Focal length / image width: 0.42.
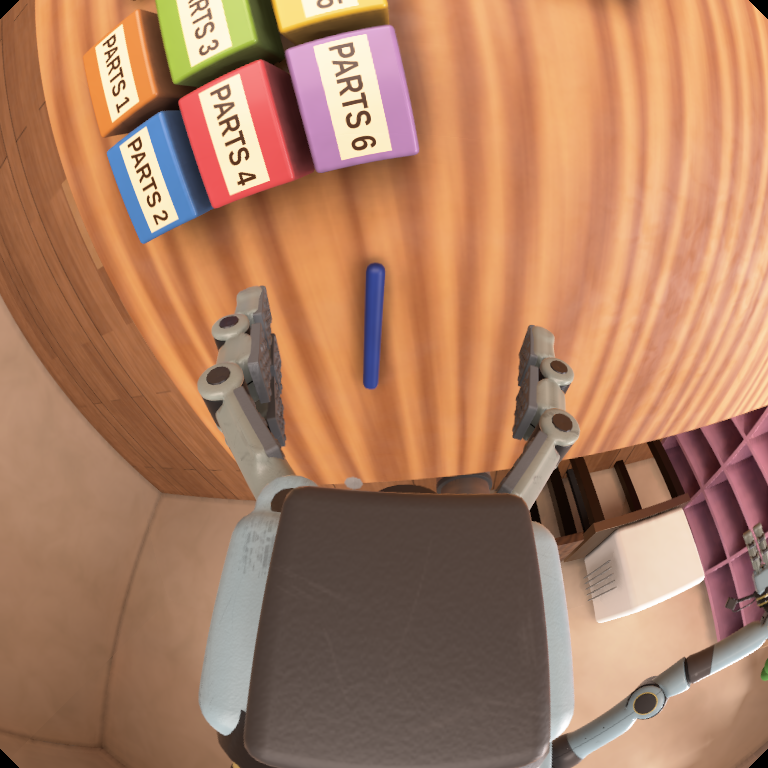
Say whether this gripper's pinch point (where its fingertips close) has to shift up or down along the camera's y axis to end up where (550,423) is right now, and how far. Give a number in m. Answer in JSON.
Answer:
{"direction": "down", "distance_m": 0.037}

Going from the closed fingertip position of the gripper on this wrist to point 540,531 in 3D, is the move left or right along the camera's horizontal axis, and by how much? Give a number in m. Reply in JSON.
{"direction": "right", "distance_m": 0.023}

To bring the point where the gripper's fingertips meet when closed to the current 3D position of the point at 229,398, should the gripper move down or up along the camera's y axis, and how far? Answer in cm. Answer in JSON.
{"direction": "down", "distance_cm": 2.8}

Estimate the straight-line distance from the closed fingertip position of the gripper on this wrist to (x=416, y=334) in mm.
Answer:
122

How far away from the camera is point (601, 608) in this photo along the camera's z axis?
3.618ft

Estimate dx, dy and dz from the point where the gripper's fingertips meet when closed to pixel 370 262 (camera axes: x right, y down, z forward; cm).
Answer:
(-1.7, -6.4, 7.7)

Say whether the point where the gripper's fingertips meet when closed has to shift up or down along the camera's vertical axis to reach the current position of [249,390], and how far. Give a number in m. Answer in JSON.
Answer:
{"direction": "down", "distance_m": 0.027}

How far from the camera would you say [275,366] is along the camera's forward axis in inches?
5.23

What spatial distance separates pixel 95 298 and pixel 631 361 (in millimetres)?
1856

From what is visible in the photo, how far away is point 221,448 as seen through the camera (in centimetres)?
178.1

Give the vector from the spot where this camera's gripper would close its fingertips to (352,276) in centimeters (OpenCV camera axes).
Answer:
(-3.1, -5.6, 8.5)

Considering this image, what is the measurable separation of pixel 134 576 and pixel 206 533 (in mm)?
906

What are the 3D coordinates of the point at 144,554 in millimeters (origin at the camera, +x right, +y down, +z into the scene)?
(-2087, 1486, 1946)

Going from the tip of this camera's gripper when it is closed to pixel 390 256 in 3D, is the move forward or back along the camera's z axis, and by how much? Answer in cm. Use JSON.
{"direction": "forward", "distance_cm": 7.3}

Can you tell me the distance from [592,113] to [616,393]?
0.290 metres

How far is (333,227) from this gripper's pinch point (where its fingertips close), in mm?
111

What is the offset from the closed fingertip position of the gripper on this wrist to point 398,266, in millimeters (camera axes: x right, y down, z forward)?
(3, -61, 78)

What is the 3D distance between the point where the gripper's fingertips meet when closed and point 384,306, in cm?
10.8

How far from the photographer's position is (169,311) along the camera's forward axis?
248 millimetres

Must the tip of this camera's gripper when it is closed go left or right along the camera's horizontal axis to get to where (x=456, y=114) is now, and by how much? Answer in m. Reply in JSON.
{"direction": "right", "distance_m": 0.038}
